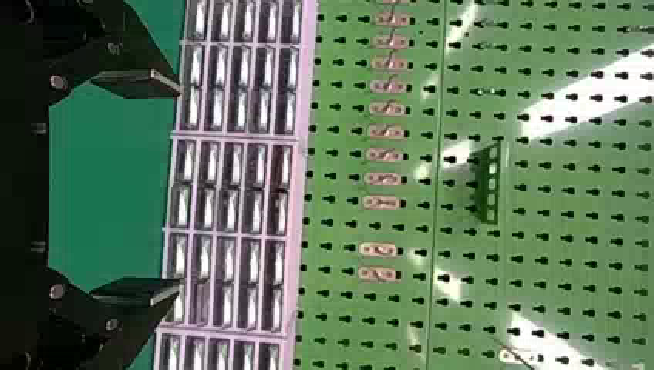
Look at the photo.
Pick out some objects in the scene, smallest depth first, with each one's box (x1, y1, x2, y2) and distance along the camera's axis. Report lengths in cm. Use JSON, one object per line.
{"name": "silver metal part", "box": [270, 288, 284, 333], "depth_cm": 55.2}
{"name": "silver metal part", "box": [221, 190, 239, 233], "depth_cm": 55.5}
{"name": "silver metal part", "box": [214, 284, 233, 328], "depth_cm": 55.7}
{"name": "silver metal part", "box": [270, 193, 288, 236], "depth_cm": 55.7}
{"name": "silver metal part", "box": [196, 187, 216, 230], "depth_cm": 56.0}
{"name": "silver metal part", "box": [167, 234, 188, 279], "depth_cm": 56.3}
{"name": "silver metal part", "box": [171, 185, 191, 228], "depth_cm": 56.3}
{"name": "silver metal part", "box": [194, 236, 213, 281], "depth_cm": 56.4}
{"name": "silver metal part", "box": [201, 142, 221, 185], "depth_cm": 56.7}
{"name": "silver metal part", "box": [176, 140, 196, 182], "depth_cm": 57.0}
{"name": "silver metal part", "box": [224, 143, 244, 187], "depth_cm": 57.1}
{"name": "green pegboard", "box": [296, 0, 654, 370], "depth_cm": 68.8}

